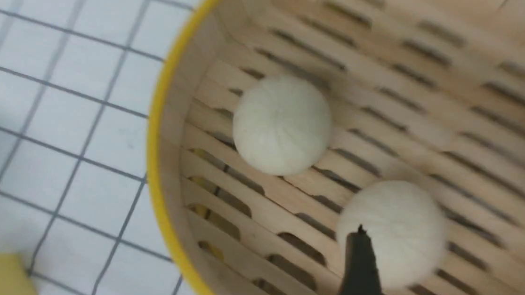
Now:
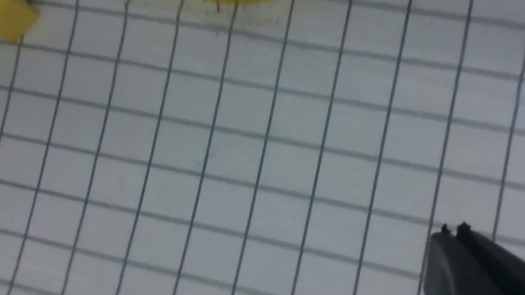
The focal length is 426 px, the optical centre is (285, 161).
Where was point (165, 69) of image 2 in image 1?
out of view
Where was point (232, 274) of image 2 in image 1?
out of view
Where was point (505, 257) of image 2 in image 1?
on the gripper
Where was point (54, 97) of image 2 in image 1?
out of view
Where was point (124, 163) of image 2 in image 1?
out of view
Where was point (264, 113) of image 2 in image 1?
out of view
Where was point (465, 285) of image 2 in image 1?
on the gripper
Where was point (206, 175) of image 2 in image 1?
out of view
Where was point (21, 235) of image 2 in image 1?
out of view
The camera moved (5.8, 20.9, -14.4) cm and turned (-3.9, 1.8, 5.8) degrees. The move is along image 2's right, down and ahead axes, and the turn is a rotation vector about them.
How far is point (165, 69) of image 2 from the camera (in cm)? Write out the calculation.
Match in image 1: out of view, so can't triangulate
Depth by eye ≈ 40.3 cm
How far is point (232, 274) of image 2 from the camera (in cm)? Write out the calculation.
Match in image 1: out of view, so can't triangulate
Depth by eye ≈ 36.2 cm
